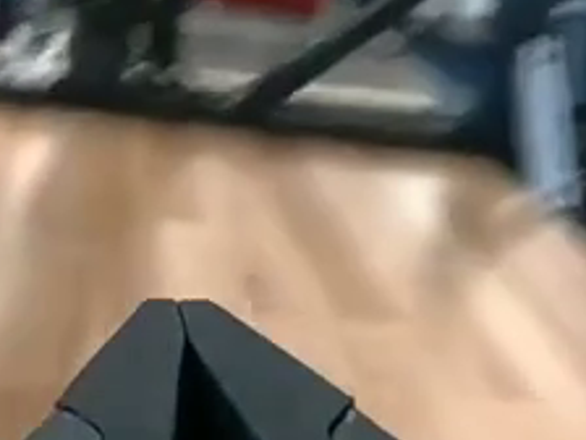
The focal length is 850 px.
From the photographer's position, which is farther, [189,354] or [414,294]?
[414,294]

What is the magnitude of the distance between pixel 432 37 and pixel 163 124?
262 mm

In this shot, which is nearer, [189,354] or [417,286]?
[189,354]

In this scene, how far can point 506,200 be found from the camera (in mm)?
685

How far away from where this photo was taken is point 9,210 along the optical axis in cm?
49.0

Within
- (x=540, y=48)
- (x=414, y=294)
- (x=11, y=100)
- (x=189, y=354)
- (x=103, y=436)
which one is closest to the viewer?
(x=103, y=436)

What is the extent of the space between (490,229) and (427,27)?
24.1 centimetres

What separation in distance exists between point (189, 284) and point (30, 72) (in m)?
0.319

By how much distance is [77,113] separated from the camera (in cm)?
66.5

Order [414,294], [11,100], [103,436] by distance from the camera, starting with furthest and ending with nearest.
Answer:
[11,100] > [414,294] > [103,436]

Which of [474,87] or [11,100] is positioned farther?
[474,87]

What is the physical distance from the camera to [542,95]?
2.536 feet

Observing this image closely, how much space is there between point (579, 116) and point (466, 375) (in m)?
0.497

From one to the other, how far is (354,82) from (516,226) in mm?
230

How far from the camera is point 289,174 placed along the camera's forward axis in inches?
25.18

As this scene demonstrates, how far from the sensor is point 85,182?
21.76 inches

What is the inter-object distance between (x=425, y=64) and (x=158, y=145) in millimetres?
284

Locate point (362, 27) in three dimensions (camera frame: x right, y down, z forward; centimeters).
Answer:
(5.8, -17.1, 77.4)

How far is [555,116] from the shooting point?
0.766 meters

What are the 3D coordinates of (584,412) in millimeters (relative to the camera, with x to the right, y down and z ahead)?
(133, 90, 438)

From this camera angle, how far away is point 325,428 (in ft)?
0.240

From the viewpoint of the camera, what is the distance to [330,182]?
2.118ft

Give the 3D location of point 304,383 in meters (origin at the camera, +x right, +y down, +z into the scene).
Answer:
(0.001, 0.015, 0.082)
